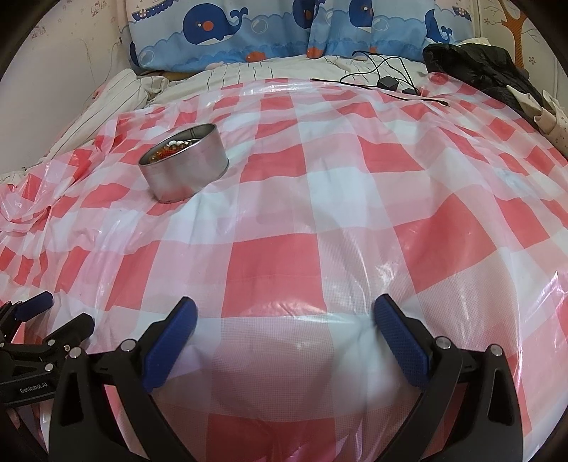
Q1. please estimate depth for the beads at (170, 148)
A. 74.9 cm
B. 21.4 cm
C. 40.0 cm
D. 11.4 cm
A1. B

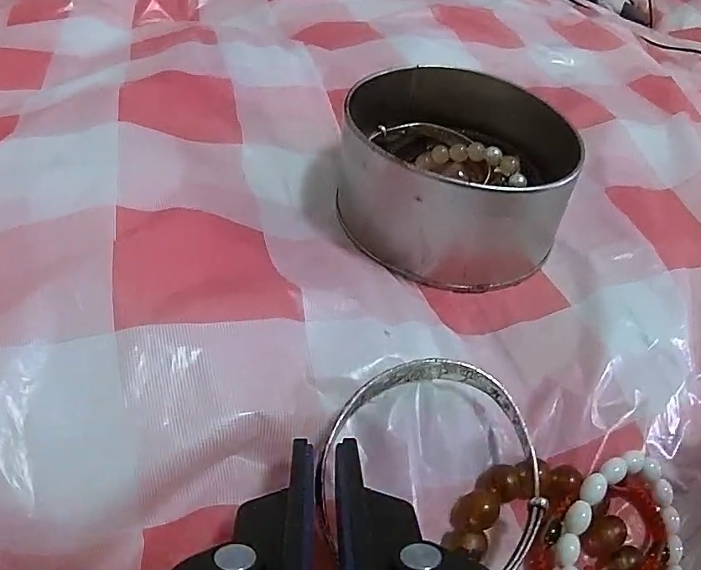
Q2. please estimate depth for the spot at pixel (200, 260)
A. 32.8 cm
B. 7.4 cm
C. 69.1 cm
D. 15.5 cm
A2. D

